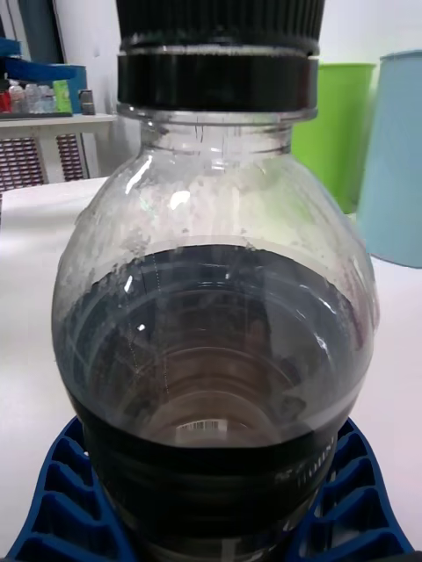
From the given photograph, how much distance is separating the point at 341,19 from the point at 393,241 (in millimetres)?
437

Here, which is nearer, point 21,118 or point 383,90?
point 383,90

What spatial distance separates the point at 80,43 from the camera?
233.9 centimetres

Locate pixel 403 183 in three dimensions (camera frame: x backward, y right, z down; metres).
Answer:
(-0.385, 0.221, -0.112)

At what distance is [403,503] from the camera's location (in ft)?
0.572

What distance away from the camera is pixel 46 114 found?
146.5 cm

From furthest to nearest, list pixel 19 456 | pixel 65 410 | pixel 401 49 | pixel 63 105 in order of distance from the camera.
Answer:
pixel 63 105 → pixel 401 49 → pixel 65 410 → pixel 19 456

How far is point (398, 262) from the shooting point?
0.418m

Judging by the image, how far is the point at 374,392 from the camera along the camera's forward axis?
0.241 metres

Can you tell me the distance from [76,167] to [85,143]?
289 millimetres

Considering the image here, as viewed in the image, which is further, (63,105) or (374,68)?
(63,105)

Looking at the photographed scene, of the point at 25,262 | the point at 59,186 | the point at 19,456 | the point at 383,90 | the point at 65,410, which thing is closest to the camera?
the point at 19,456

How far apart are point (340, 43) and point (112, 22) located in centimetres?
153.7

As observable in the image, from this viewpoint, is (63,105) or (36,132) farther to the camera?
(63,105)

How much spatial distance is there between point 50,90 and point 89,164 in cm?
154.7

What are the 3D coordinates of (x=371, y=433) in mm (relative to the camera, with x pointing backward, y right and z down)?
(-211, 101, 93)

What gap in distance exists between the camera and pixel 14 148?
296.2cm

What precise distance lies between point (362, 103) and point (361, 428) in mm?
475

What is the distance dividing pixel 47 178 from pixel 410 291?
5.248ft

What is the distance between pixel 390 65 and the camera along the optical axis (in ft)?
1.189

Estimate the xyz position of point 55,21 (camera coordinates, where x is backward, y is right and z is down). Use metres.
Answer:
(-2.705, -1.200, -2.080)

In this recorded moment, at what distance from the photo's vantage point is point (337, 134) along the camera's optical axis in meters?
0.511

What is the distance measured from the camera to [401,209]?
396 mm
